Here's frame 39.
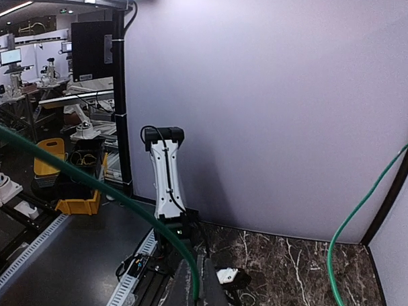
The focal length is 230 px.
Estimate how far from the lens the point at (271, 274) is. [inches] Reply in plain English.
About 25.0 in from the camera.
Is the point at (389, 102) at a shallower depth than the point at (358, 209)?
Yes
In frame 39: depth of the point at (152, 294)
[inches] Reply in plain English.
2.9 in from the camera.
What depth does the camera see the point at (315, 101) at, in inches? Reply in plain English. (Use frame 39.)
I'd estimate 23.5 in.
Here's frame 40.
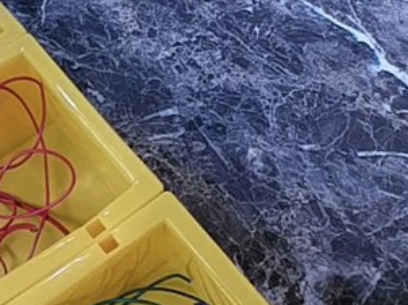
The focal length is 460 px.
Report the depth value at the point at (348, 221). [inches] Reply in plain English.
That's 10.9 in.
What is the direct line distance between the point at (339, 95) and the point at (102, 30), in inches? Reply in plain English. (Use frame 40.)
About 7.2 in apart.
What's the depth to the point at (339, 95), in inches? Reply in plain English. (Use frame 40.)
12.5 in or so.
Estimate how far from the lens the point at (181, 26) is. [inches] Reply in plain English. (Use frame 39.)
Its depth is about 23.3 in.
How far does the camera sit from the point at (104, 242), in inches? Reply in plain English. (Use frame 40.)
It's roughly 7.4 in from the lens.
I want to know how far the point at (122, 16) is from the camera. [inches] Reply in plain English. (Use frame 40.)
About 13.6 in from the camera.
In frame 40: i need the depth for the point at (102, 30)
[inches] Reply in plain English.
Maybe 13.3 in.
